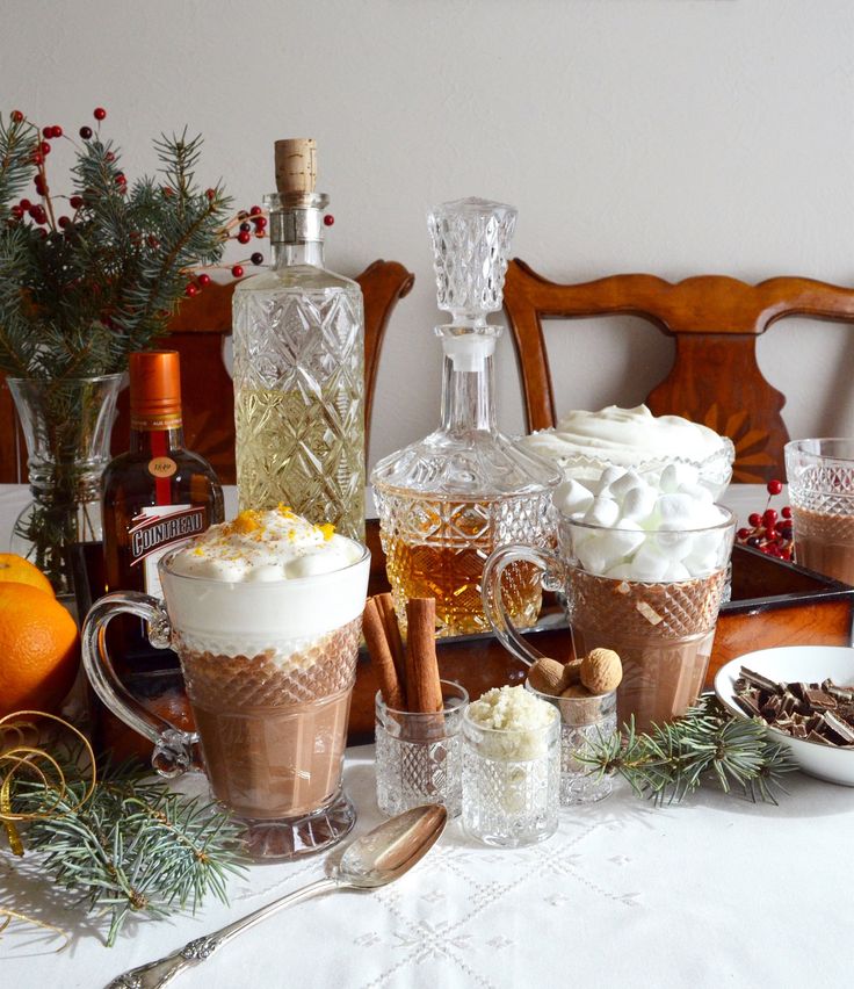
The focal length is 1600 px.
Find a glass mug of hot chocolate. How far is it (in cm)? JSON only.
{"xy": [253, 670], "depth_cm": 73.0}
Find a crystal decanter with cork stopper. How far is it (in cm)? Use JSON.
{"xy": [465, 449], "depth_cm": 93.3}
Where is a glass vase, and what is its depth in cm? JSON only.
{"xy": [63, 467], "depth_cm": 97.8}
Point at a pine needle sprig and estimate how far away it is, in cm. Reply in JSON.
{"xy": [132, 845], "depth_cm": 70.5}
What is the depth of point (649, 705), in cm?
81.7
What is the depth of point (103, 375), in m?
0.954
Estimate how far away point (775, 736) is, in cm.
77.9
